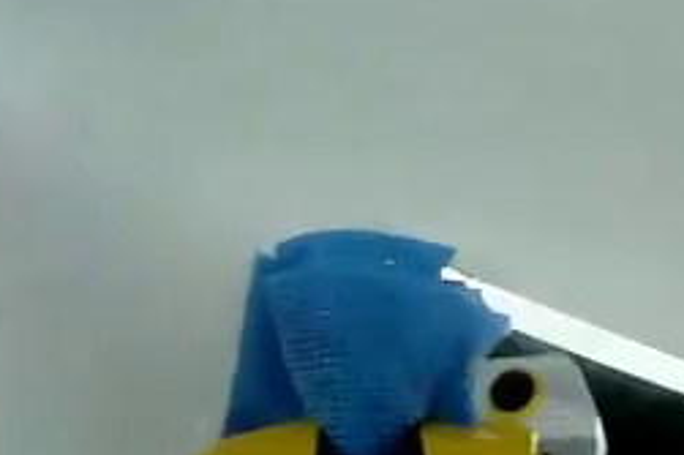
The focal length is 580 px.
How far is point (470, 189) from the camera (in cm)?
14.9
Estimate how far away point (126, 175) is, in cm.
18.4
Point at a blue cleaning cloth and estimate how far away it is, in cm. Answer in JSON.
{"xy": [358, 344], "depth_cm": 10.4}
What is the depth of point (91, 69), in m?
0.210
